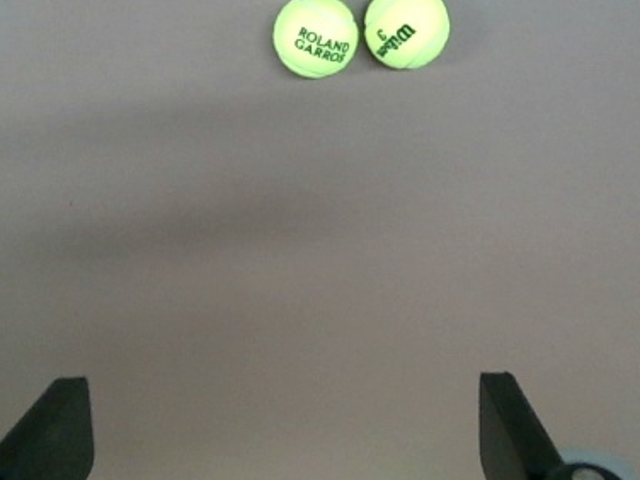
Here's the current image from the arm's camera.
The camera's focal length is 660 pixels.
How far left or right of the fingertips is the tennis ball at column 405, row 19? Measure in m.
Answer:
0.072 right
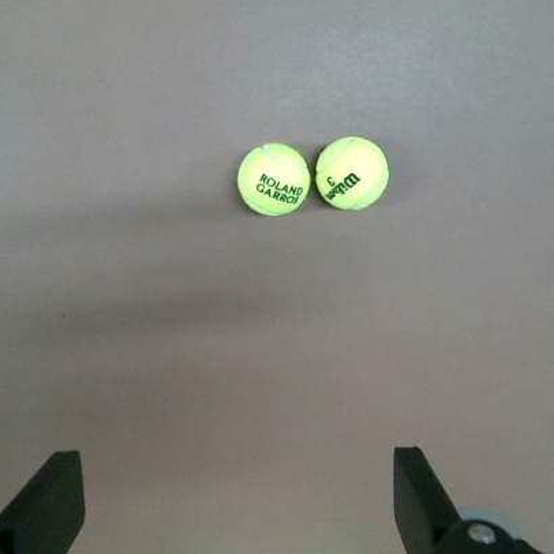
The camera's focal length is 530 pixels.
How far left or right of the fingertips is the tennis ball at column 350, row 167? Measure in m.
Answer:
0.081 right
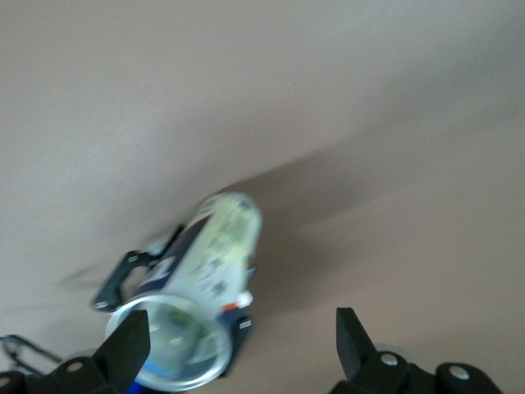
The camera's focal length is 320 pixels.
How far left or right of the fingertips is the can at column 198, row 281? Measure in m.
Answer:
0.032 left
